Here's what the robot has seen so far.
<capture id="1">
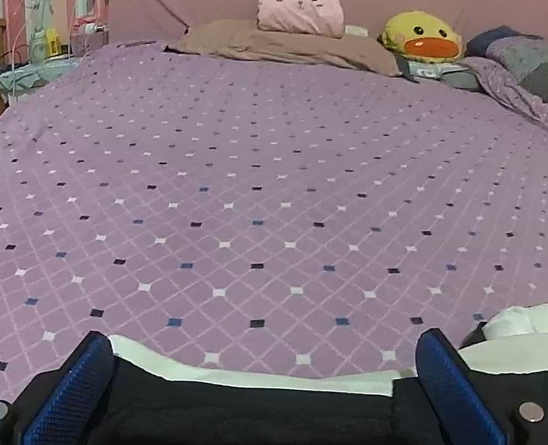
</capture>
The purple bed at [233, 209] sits 299 mm from the camera.
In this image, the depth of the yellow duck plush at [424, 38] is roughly 1089 mm.
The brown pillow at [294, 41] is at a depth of 1037 mm.
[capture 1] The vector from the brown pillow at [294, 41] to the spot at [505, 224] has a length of 923 mm.
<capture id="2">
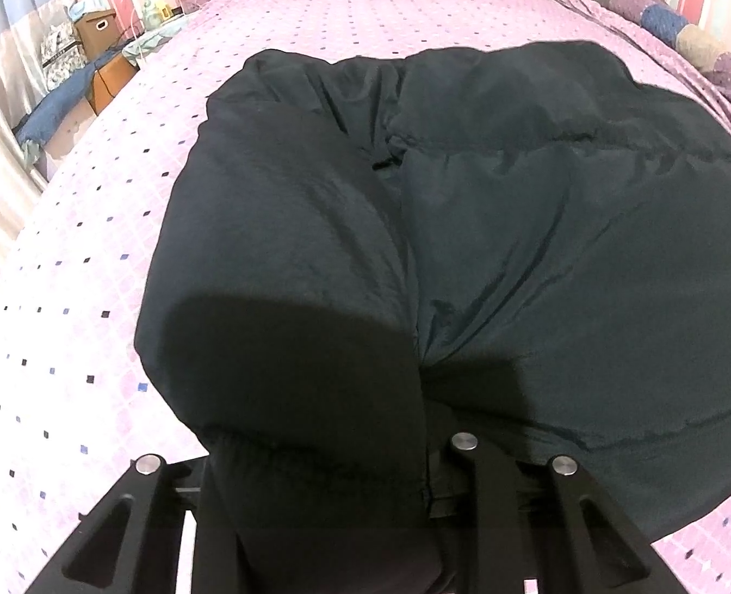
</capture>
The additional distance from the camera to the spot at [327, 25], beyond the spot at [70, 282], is 211 mm.
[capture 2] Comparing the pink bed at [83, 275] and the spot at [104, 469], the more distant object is the pink bed at [83, 275].
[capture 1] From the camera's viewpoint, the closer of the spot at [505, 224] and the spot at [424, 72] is the spot at [505, 224].
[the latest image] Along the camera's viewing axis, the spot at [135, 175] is 257 mm out.
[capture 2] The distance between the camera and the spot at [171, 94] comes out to 341 mm.
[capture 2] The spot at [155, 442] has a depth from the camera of 159 mm.
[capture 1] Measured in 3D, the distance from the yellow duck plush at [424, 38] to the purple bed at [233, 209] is 1161 mm.
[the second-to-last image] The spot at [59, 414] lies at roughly 67 mm from the camera.
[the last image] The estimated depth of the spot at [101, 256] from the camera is 214 mm.
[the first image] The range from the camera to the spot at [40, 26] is 1263 mm.
